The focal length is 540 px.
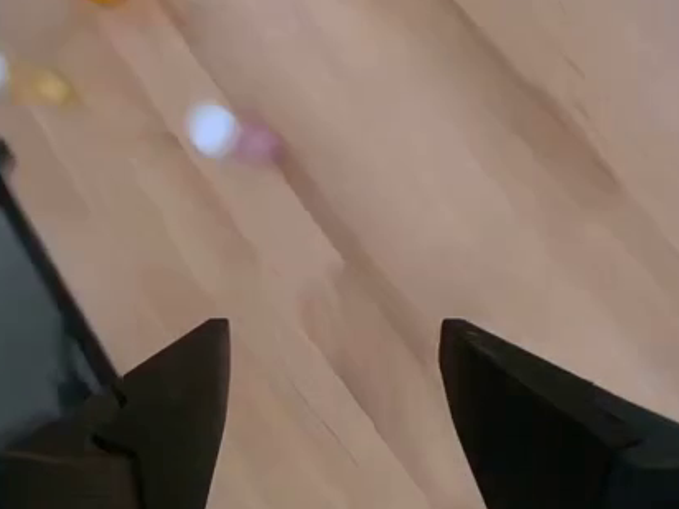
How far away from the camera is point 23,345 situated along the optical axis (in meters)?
0.420

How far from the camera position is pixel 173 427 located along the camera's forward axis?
2.69 inches

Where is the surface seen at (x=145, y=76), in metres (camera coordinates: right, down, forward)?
(-0.138, -0.127, 0.366)

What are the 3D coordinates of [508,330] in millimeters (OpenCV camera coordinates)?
(90, 41, 298)

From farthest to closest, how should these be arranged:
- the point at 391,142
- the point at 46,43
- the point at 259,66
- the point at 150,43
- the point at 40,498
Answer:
the point at 46,43 → the point at 150,43 → the point at 259,66 → the point at 391,142 → the point at 40,498

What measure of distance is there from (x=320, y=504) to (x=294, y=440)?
0.043 metres

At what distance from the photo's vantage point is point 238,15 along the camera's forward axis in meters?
0.340

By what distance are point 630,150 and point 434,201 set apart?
98 mm

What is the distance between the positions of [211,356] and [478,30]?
0.876 ft

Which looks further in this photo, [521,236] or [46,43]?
[46,43]

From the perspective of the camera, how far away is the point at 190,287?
0.362 m

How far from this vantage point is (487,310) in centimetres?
30.0

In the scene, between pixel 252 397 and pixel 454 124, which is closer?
pixel 454 124

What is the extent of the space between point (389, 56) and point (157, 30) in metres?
0.170

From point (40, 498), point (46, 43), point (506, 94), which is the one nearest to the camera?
point (40, 498)

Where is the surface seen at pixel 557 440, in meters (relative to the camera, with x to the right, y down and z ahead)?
(0.028, 0.024, 0.071)

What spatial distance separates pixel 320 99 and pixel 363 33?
0.045m

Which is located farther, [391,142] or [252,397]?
[252,397]

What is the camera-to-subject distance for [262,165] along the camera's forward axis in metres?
0.340

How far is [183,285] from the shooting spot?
365mm

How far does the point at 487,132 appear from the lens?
0.295 m

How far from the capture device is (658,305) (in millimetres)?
274

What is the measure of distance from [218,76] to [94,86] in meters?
0.108
